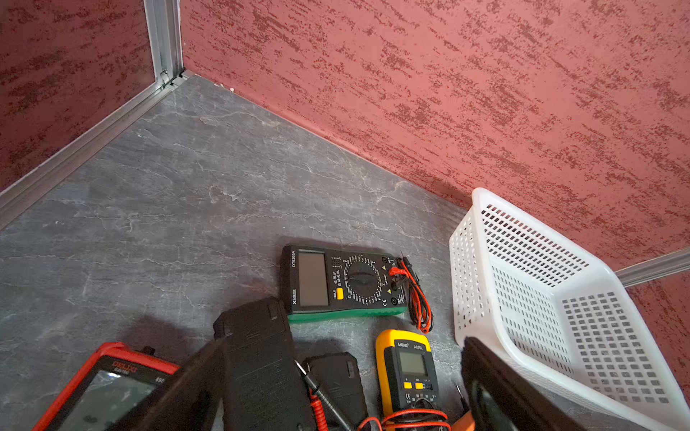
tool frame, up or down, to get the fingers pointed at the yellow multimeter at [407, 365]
You'd move down.

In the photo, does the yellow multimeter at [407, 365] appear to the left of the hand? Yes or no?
no

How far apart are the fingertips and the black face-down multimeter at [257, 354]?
15.3 centimeters away.

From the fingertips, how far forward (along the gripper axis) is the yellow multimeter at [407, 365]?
Approximately 11.0 centimeters.

